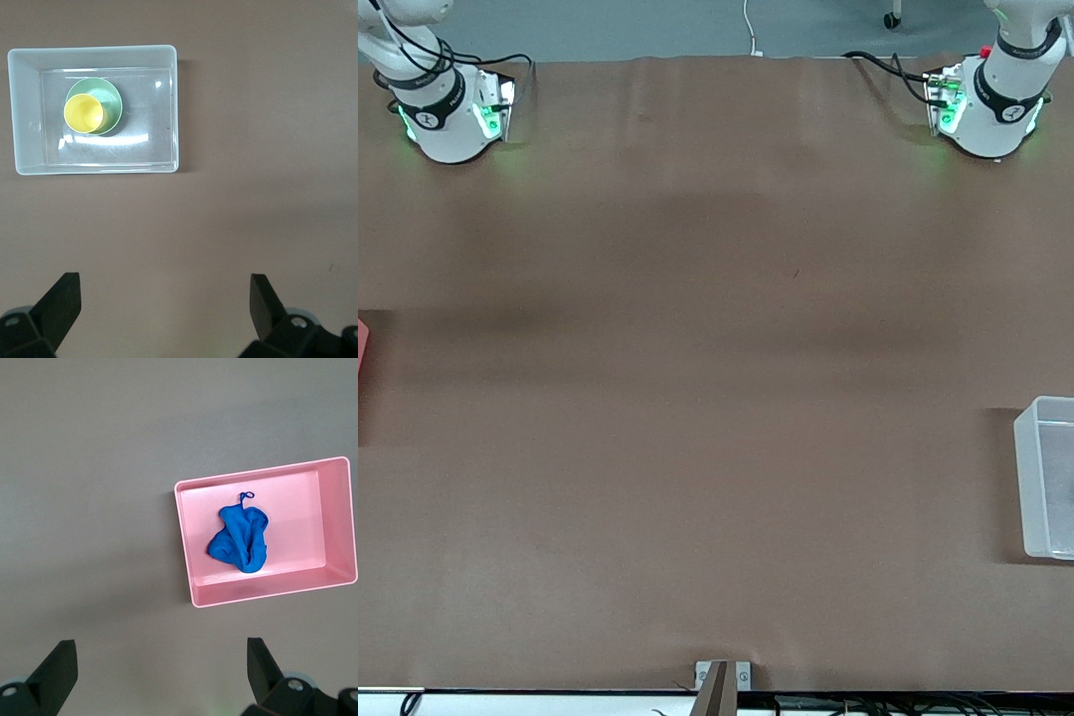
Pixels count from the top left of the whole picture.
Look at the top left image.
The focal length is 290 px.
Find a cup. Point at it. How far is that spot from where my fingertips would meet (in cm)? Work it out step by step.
Where the fingertips would meet: pixel (165, 291), depth ≈ 16.4 cm
Cup: pixel (83, 112), depth ≈ 57.3 cm
Forward = object depth - fingertip depth = 57.3 - 16.4 = 40.9 cm
Right of the fingertips ≈ -18.8 cm
Down from the fingertips ≈ -20.0 cm
Total distance = √(forward² + right² + down²) = √(40.9² + (-18.8)² + (-20.0)²) = 49.3 cm
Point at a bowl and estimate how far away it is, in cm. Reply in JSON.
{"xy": [110, 99], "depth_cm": 64.6}
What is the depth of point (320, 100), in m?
0.65
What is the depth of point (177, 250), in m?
0.68
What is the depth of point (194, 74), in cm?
64.2
